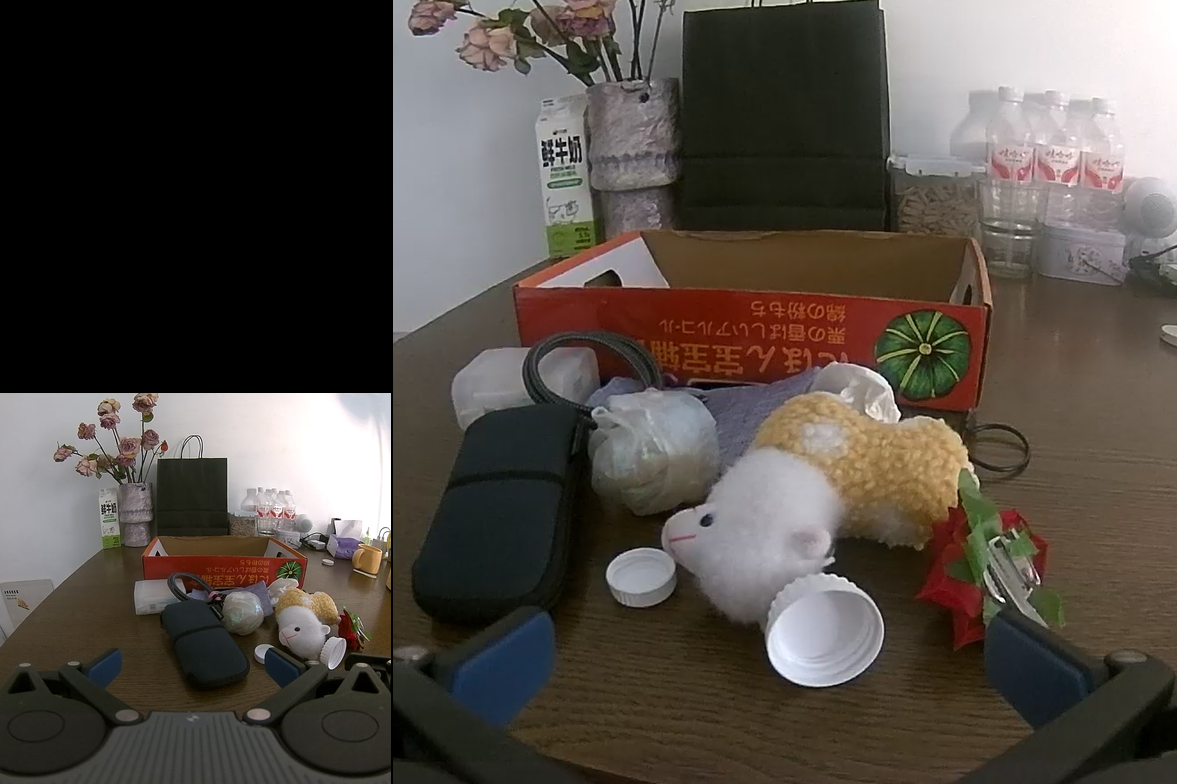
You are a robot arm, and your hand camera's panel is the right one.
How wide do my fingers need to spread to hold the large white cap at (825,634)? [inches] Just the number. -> 1.7
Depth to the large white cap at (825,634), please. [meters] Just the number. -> 0.230
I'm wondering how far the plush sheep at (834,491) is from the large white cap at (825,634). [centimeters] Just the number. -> 6.4
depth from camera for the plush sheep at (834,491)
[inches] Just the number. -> 10.7
